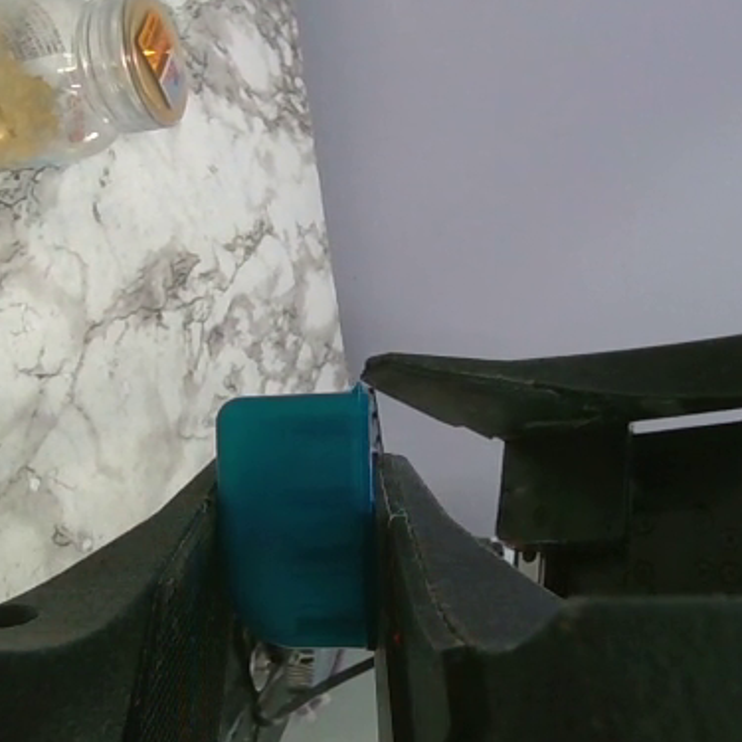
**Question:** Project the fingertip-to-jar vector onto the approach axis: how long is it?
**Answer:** 12.3 cm

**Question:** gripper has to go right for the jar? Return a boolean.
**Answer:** false

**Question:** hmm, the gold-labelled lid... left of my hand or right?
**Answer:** left

